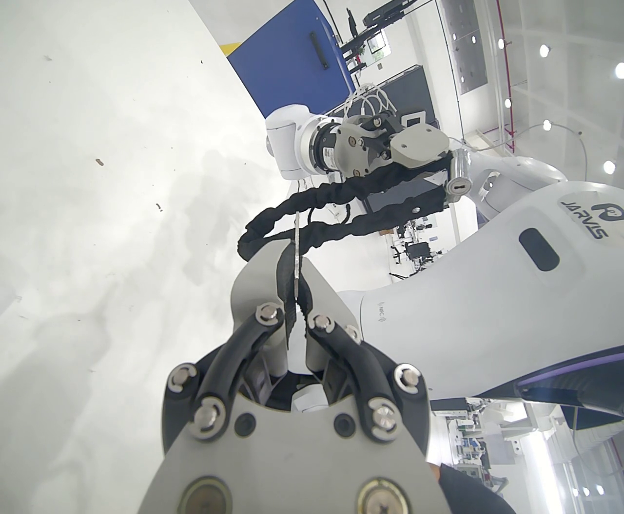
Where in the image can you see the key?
[296, 238]

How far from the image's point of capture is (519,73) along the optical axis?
448.4 centimetres

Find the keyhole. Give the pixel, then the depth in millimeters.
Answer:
(458,185), 199 millimeters

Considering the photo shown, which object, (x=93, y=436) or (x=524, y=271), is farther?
(x=524, y=271)

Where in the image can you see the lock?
(391, 195)

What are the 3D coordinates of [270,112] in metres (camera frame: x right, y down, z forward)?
(-0.131, -0.702, 1.082)

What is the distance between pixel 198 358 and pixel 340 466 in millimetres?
300

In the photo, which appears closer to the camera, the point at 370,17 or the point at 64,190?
the point at 64,190

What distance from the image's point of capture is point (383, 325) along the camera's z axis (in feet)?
1.274

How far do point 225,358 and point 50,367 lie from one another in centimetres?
22.6

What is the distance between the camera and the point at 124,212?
274mm

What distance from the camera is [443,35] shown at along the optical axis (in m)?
4.558

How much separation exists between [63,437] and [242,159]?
524 mm

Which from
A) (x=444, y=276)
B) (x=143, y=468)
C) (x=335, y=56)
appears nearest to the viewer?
(x=143, y=468)

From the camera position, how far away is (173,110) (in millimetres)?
386

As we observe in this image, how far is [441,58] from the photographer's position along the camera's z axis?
4832mm

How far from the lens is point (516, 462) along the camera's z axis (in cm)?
388.3

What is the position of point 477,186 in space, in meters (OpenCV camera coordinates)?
(0.366, -0.152, 0.461)

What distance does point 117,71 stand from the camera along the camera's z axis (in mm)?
311

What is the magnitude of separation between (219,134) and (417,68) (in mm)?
3966
